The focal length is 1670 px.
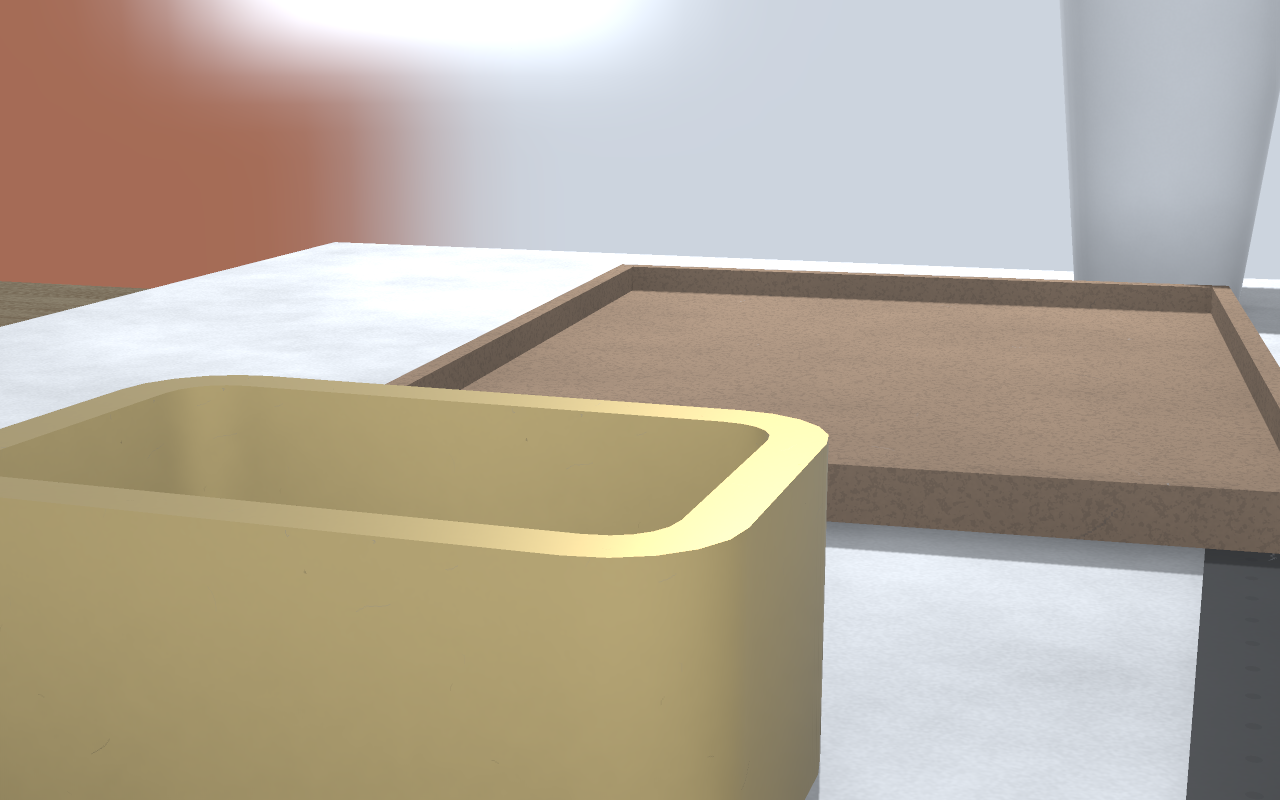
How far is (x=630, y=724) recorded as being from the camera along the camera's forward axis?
0.158 m

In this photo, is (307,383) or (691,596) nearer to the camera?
(691,596)

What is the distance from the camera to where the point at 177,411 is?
0.227 m

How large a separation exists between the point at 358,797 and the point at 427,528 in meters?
0.029

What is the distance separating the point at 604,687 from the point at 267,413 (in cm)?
9.0

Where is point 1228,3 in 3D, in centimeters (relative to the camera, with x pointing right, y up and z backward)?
(18.4, 12.4, -52.4)

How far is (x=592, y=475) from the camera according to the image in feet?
0.709

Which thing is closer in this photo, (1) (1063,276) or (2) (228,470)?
(2) (228,470)

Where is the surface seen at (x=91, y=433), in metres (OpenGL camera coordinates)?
(-0.069, -0.004, -0.210)

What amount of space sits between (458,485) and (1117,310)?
0.353 metres

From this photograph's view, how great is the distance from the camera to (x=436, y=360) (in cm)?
40.2

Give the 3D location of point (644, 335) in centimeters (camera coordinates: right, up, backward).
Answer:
(0.1, 1.9, -48.1)

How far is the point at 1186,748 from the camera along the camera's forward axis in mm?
215

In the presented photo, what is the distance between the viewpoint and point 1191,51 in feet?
1.734

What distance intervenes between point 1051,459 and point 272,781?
211mm

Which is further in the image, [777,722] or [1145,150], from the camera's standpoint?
[1145,150]

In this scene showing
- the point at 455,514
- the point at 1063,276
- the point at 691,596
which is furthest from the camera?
the point at 1063,276

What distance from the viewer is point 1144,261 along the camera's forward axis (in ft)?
1.813

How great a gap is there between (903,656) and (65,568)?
124 millimetres

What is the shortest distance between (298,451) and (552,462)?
3.7cm

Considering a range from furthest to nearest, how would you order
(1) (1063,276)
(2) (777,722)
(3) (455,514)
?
(1) (1063,276) > (3) (455,514) > (2) (777,722)

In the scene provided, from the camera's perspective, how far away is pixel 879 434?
362mm

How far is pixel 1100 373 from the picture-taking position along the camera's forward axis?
42.8cm
